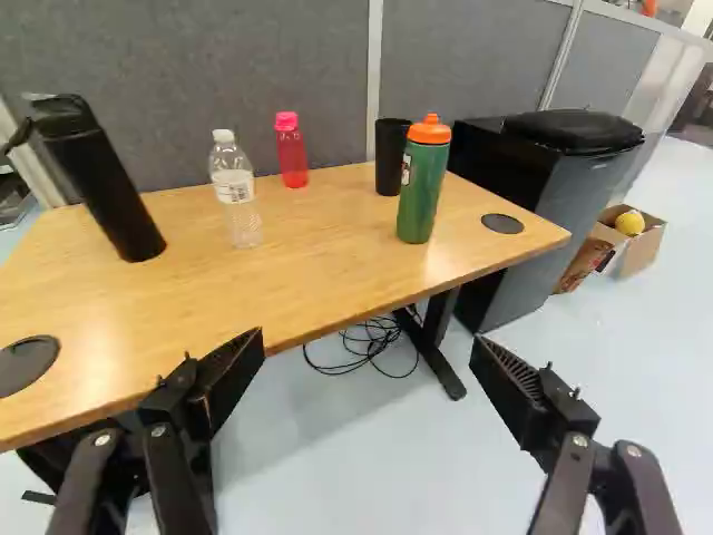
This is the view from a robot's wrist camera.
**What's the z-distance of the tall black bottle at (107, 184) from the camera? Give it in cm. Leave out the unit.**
37.8

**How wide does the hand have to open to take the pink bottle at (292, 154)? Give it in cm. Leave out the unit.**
6.7

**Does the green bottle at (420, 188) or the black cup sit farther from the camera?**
black cup

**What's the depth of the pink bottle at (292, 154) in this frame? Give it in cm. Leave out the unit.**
67.2

